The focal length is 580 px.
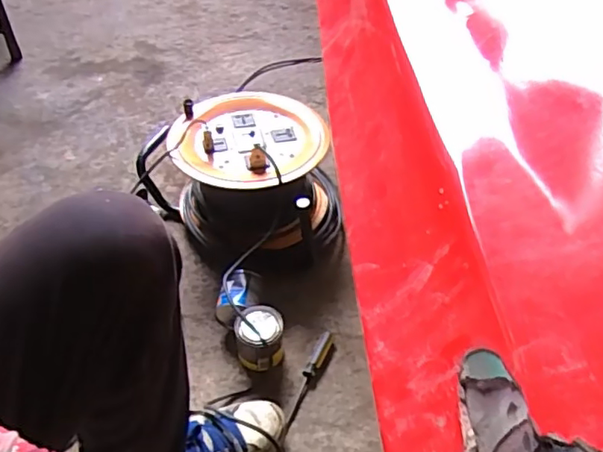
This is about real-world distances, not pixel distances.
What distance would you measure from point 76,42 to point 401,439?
5.828 feet

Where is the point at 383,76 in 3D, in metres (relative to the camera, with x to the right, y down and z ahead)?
(0.067, -0.121, 0.467)

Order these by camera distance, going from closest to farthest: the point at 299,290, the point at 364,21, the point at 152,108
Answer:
1. the point at 364,21
2. the point at 299,290
3. the point at 152,108

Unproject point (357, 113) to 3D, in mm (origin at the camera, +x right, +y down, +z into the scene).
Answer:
(47, -96, 490)

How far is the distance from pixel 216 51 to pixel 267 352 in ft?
3.717

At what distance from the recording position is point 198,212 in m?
1.114

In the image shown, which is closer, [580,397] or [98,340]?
[580,397]

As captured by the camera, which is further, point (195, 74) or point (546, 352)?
point (195, 74)

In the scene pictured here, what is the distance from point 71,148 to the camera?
1.357 meters

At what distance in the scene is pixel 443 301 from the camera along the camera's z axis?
12.80 inches

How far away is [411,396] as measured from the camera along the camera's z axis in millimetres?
327

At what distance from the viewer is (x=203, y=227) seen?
3.589 feet

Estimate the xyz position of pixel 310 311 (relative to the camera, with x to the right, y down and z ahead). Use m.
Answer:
(0.016, 0.146, 0.991)

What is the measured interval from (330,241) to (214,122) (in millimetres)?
315

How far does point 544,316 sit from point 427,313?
0.251 ft

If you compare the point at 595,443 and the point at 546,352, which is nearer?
the point at 595,443

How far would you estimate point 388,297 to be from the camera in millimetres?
372

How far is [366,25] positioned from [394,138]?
0.176 meters

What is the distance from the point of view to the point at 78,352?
45.5cm

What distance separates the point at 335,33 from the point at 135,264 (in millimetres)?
337

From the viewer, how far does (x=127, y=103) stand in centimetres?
151.5

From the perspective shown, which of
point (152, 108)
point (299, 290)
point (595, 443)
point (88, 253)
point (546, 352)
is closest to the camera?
point (595, 443)

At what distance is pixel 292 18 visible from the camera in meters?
1.852
